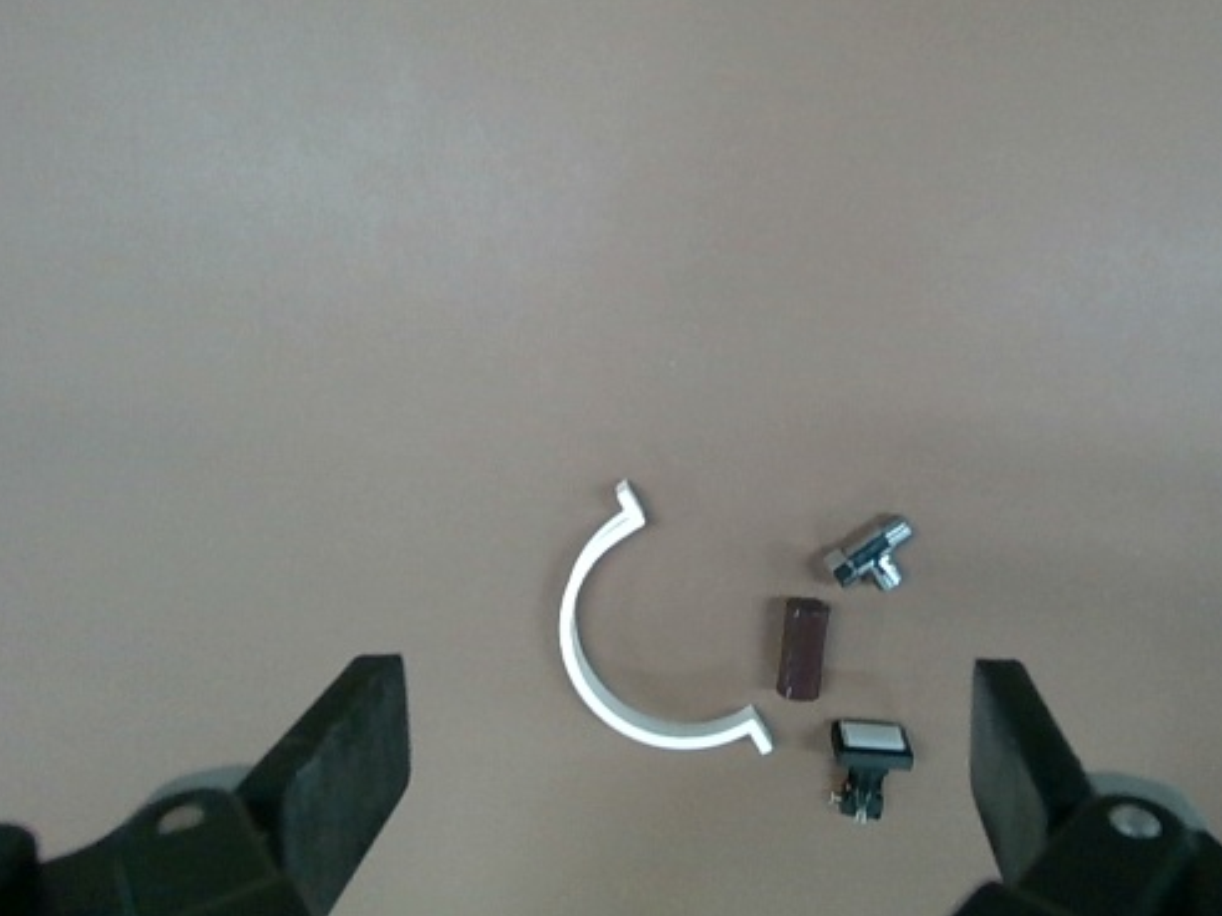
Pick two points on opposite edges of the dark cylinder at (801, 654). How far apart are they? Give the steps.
Actual size ~ 6.4 cm
Edge pixels: (797, 698), (808, 599)
Size in the image = sqrt((808 - 797)**2 + (698 - 599)**2) = 100 px
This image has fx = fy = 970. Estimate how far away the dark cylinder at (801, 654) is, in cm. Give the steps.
Depth = focal length * actual size / size in the image = 970 * 6.4 / 100 = 62.1 cm
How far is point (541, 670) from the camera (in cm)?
63.3
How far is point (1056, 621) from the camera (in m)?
0.66
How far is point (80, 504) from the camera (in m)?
0.61
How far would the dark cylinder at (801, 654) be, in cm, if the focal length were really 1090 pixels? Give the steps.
Depth = focal length * actual size / size in the image = 1090 * 6.4 / 100 = 69.8 cm
